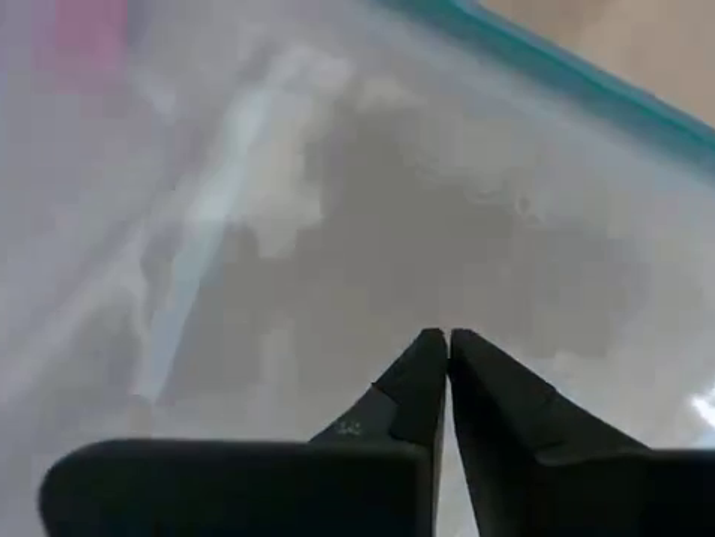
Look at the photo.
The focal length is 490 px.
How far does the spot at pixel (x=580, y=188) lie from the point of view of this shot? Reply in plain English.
The spot at pixel (x=580, y=188) lies at roughly 18.2 centimetres from the camera.
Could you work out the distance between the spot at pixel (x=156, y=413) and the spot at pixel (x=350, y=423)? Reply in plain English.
The estimated distance from the spot at pixel (x=350, y=423) to the spot at pixel (x=156, y=413) is 16.0 centimetres.
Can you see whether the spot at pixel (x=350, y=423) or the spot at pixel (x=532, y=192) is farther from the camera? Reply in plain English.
As for the spot at pixel (x=350, y=423) and the spot at pixel (x=532, y=192), the farther away is the spot at pixel (x=532, y=192).
